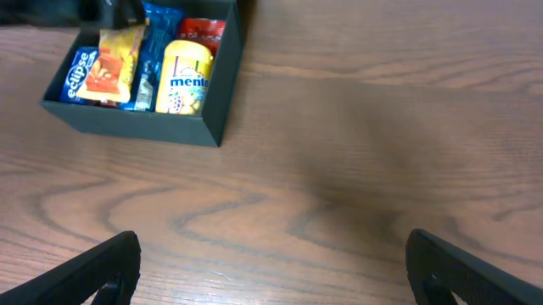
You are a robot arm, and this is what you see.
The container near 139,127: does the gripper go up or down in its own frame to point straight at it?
down
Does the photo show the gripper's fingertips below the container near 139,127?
yes
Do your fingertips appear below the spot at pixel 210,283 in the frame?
no
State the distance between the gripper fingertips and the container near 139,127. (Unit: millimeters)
290
